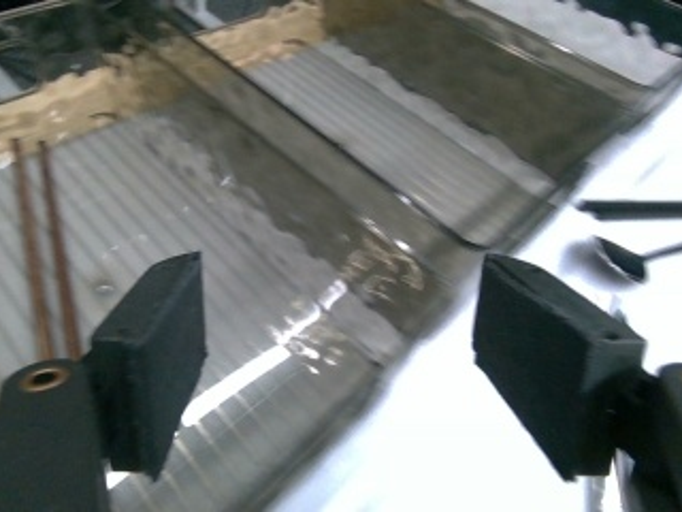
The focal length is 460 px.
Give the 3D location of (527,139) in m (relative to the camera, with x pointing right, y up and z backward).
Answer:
(0.123, 0.077, -0.318)

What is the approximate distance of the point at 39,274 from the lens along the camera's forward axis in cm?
21.6

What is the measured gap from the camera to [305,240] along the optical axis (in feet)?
0.689

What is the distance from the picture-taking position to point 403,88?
36.1 cm

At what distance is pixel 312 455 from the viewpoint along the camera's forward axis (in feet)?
0.618

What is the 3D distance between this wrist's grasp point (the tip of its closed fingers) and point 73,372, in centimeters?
6.4

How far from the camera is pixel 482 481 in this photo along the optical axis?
200mm

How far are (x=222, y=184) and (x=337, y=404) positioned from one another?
125 mm

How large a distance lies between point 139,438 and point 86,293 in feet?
0.577

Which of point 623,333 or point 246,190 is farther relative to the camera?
point 246,190

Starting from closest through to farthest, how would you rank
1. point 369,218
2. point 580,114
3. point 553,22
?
point 369,218
point 580,114
point 553,22

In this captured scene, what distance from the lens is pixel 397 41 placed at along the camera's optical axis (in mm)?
351

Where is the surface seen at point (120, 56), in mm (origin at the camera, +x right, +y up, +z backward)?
(-137, 124, -276)

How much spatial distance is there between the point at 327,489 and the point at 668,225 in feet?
0.933

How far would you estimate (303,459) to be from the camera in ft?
0.626

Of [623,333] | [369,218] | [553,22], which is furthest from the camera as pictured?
[553,22]

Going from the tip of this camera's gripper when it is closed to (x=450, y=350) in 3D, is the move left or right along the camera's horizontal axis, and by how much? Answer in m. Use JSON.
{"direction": "right", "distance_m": 0.054}

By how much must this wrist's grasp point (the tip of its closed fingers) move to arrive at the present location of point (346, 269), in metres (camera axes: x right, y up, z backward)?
(0.002, 0.002, -0.086)

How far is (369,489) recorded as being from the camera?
0.190 meters

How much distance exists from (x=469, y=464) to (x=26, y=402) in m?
0.189

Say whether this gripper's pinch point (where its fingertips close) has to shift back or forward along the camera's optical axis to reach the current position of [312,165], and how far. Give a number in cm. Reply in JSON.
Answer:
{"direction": "forward", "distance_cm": 8.0}

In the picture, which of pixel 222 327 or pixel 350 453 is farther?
pixel 222 327

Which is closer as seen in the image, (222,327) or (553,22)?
(222,327)

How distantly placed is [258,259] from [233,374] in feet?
0.214

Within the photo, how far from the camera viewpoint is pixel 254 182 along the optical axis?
8.46 inches

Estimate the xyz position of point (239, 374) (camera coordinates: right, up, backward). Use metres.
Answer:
(-0.046, -0.054, -0.208)

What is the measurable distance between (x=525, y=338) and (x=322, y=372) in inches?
5.69
